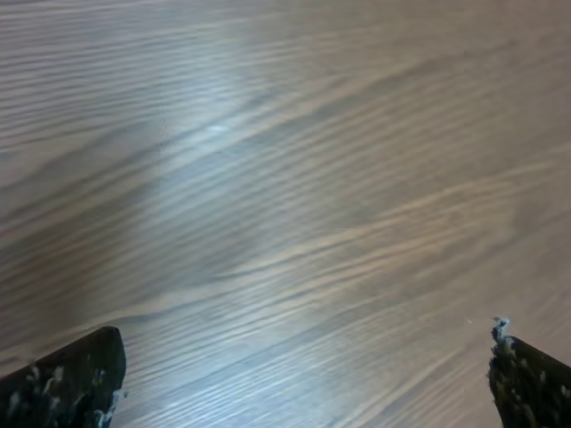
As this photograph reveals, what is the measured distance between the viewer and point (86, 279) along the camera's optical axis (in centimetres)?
27.0

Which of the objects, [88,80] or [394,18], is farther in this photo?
[394,18]

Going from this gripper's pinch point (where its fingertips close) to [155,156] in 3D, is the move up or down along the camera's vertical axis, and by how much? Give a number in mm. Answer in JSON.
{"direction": "up", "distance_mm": 74}

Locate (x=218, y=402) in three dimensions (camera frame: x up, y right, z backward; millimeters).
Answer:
(-149, -53, -308)

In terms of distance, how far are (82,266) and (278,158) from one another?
0.16 metres

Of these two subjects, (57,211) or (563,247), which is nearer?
(57,211)

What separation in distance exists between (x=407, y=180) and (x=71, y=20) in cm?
27.5

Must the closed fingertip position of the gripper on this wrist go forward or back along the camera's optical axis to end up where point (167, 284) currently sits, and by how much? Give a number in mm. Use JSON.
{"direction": "forward", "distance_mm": 191}

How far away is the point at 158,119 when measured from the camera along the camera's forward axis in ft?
0.90

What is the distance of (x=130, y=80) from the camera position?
26.6 cm

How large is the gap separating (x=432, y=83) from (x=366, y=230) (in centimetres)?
14.5

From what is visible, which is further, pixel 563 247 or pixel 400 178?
pixel 563 247

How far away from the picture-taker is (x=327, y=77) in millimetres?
308

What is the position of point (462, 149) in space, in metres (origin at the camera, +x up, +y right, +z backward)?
(0.062, 0.168, -0.356)

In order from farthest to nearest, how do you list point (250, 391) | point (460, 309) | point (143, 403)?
point (460, 309)
point (250, 391)
point (143, 403)

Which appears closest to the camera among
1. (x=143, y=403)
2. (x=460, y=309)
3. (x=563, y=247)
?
(x=143, y=403)

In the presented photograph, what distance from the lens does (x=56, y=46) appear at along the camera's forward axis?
25.1 cm

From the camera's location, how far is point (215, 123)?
11.23 inches

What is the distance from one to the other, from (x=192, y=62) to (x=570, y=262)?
45.1cm

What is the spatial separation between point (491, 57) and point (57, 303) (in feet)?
1.37

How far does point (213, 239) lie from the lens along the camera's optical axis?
0.29 meters

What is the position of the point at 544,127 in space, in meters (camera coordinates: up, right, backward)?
(0.091, 0.273, -0.387)

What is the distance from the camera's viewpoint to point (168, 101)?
0.27 metres

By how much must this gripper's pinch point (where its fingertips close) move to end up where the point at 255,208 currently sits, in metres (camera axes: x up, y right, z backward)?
(0.038, -0.029, -0.205)

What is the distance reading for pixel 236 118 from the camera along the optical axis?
28.9 cm

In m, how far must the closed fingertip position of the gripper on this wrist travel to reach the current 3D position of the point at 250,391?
0.25

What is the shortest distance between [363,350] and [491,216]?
186 mm
